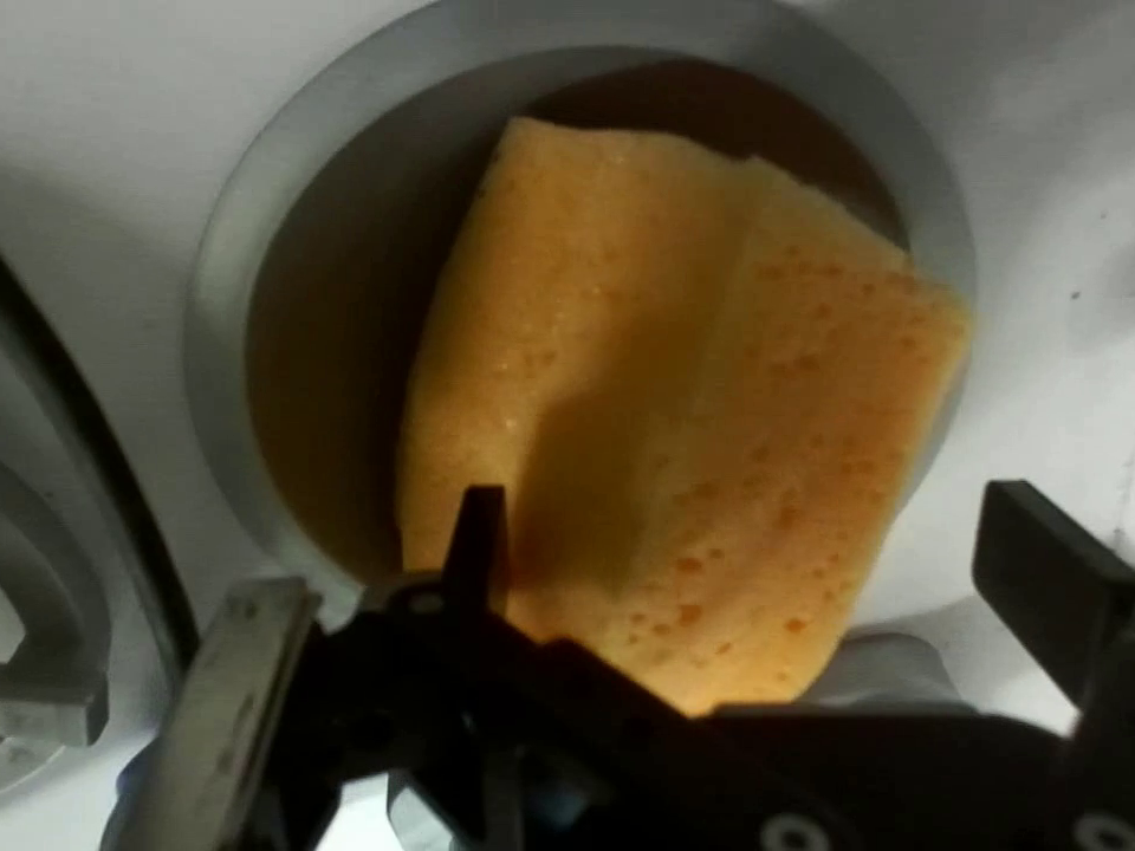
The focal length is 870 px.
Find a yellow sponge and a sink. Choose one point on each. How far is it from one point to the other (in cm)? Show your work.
Yellow sponge: pixel (652, 413), depth ≈ 14.3 cm
Sink: pixel (220, 320), depth ≈ 17.1 cm
Difference in the image plane ≈ 8.5 cm
Depth difference = 17.1 − 14.3 = 2.8 cm
Straight-line distance = √(difference in the image plane² + depth difference²) = √(8.5² + 2.8²) = 8.9 cm
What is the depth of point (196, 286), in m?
0.167
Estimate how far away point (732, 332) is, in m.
0.140
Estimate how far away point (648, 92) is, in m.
0.153
